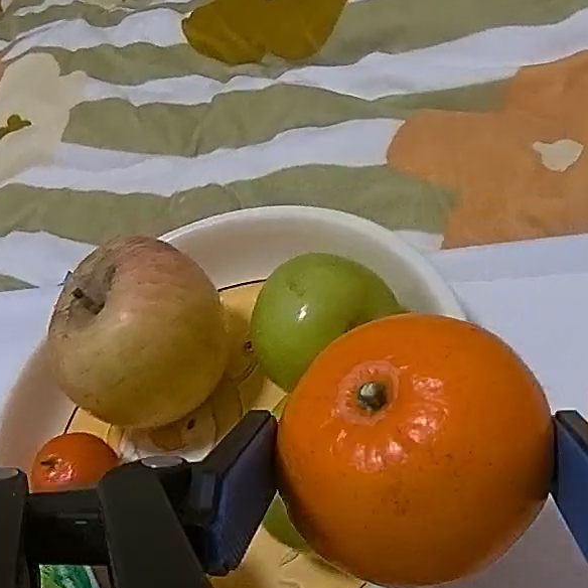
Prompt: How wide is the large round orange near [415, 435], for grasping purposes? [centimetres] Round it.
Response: Around 5 cm across.

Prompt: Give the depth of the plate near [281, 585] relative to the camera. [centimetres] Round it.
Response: About 23 cm.

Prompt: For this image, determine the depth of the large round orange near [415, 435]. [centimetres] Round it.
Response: Close to 12 cm.

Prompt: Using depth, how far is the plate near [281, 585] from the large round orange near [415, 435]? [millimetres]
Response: Looks like 145 mm.

